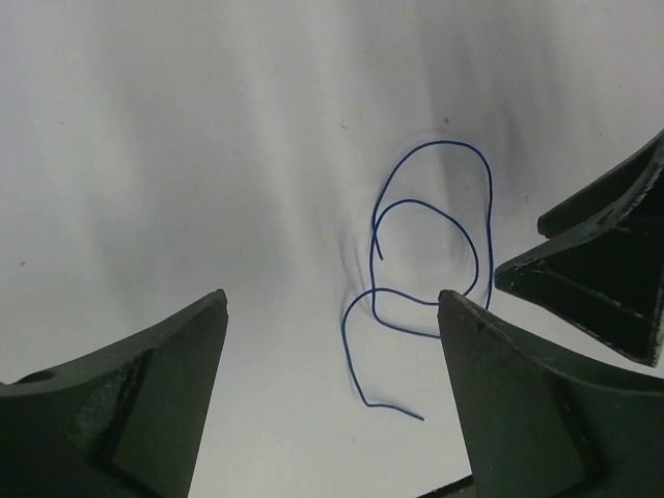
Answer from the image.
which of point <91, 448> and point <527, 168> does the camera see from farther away Point <527, 168>.
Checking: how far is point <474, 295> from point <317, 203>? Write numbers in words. Thirteen centimetres.
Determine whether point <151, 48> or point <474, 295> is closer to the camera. Point <151, 48>.
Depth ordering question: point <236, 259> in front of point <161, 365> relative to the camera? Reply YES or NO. NO.
